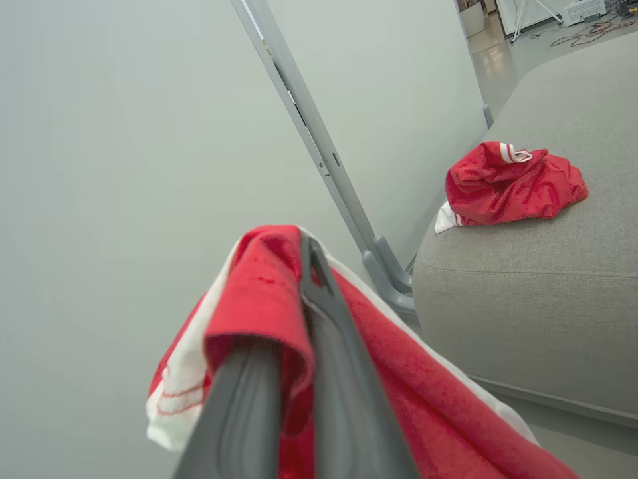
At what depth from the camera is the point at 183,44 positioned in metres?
0.539

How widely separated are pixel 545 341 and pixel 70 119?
73.2 cm

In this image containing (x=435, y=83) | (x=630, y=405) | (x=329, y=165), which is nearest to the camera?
(x=630, y=405)

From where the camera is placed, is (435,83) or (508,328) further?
(435,83)

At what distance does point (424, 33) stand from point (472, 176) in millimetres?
886

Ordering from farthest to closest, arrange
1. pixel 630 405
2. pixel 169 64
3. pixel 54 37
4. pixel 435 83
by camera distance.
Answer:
pixel 435 83, pixel 169 64, pixel 630 405, pixel 54 37

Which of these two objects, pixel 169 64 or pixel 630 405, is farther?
pixel 169 64

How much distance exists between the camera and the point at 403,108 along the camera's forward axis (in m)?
1.006

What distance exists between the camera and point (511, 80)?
2.521 meters

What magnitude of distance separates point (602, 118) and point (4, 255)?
38.51 inches

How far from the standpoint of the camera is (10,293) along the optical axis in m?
0.370

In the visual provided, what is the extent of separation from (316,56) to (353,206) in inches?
14.82

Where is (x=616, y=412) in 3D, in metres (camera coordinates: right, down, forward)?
(0.409, 0.239, 0.467)

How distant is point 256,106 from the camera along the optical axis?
25.45 inches

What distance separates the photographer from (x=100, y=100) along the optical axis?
0.442 m

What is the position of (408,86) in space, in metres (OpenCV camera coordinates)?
(0.282, -0.484, 1.028)

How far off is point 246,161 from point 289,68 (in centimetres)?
25.7

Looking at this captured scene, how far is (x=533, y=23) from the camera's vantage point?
3.303m

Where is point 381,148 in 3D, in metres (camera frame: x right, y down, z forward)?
(0.179, -0.263, 0.936)

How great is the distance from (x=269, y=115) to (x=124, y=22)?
0.302 m

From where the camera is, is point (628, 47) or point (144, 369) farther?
point (628, 47)

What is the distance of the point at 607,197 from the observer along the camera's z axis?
1.504 feet

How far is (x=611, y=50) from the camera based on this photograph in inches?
33.90
